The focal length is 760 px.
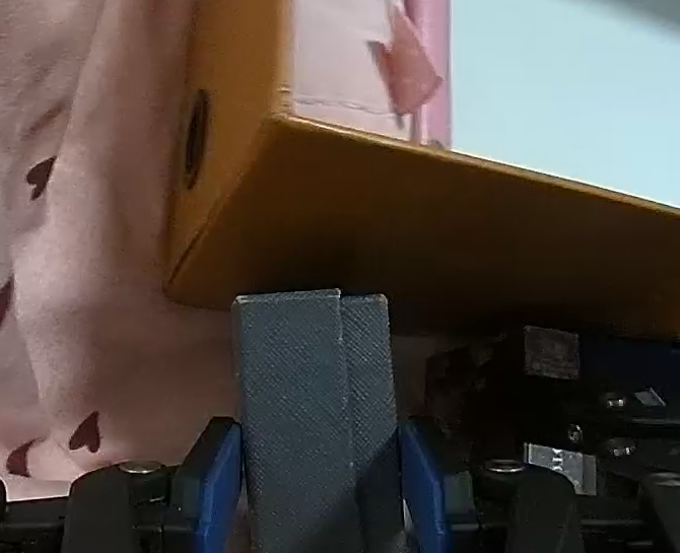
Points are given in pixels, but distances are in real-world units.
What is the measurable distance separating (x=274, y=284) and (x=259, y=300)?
0.046 meters

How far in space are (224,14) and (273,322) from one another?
0.087 metres

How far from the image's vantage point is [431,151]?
13.7 cm

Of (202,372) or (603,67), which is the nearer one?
(202,372)

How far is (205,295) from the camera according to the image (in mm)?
218

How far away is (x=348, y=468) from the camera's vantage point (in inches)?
5.89

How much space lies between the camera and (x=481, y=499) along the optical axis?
0.359ft

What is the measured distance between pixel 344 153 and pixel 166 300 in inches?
4.21

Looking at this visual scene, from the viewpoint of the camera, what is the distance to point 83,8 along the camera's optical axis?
0.619 feet

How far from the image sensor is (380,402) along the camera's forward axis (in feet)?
0.506

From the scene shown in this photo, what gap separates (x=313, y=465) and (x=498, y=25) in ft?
0.785

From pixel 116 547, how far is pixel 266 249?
0.106 metres

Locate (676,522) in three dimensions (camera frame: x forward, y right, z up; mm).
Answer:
(84, 42, -30)

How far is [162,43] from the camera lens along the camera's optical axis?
0.248 meters

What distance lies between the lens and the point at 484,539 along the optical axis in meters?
0.101

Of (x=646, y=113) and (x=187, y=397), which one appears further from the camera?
(x=646, y=113)

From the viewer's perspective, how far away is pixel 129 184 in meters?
0.226

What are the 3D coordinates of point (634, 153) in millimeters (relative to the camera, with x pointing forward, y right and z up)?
(330, 136, 56)

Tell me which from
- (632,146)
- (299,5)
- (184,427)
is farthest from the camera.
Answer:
(632,146)

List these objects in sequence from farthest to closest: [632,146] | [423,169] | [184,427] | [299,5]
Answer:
[632,146], [184,427], [299,5], [423,169]

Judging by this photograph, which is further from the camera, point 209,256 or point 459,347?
point 459,347

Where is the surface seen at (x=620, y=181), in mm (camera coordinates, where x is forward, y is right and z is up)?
(321, 125, 42)

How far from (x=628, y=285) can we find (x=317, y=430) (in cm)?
10.4
